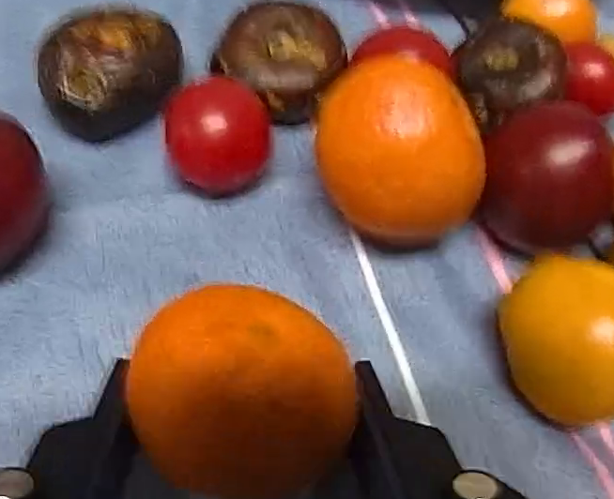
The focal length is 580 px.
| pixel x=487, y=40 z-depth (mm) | 170 |
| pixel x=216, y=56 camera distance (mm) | 164 |
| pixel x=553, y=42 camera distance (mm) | 166 |
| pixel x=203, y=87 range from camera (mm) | 143 |
